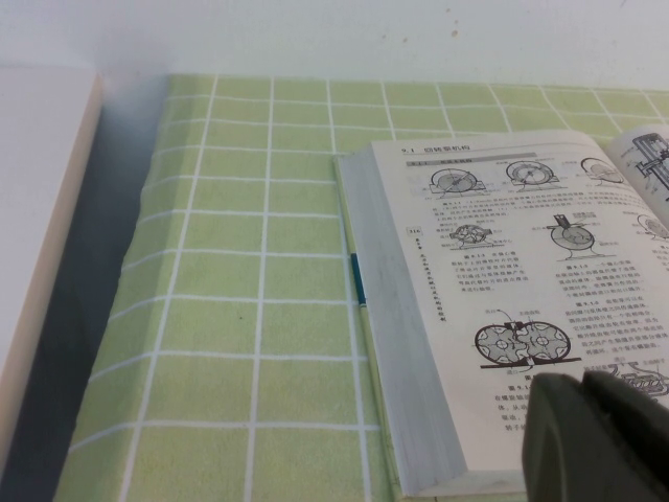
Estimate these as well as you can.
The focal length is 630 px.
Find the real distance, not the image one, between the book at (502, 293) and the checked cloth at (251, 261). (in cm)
Straight line: 14.5 centimeters.
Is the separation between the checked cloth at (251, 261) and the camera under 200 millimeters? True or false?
false
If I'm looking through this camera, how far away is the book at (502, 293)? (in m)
0.334 meters.
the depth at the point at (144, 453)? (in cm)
Roughly 27.2 centimeters.
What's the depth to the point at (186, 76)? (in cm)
Maybe 57.1 centimeters.
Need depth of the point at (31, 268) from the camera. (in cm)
Around 37.2 centimeters.
